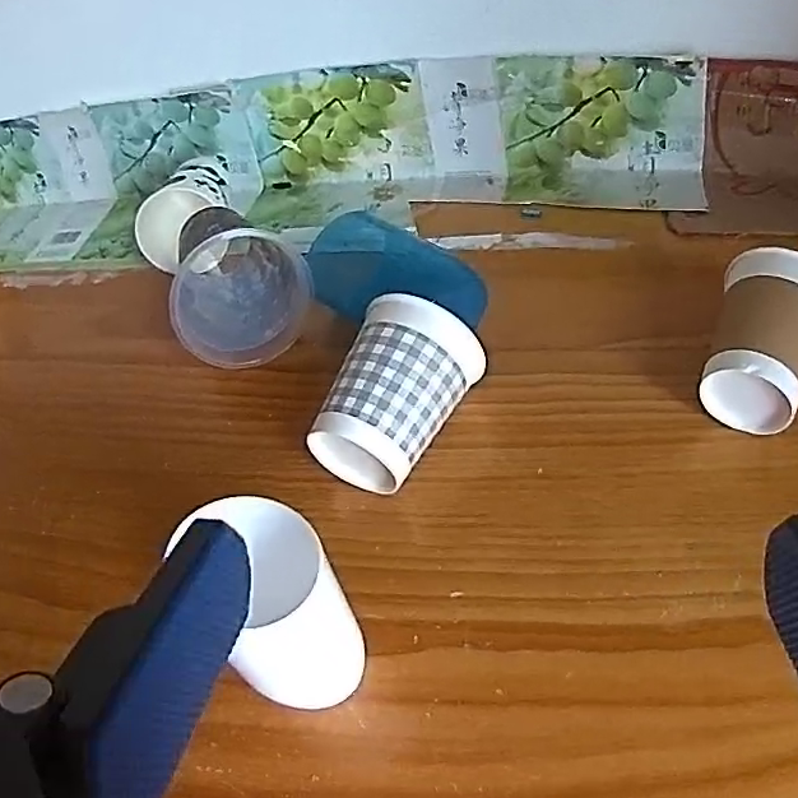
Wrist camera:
The direct distance between the brown-sleeved cup at (785, 304) and the checked paper cup at (409, 367) works out to 19.6 centimetres.
The object referred to as the checked paper cup at (409, 367) is roughly 10.1 centimetres long.
The scene depth at the checked paper cup at (409, 367) is 38.4 centimetres.
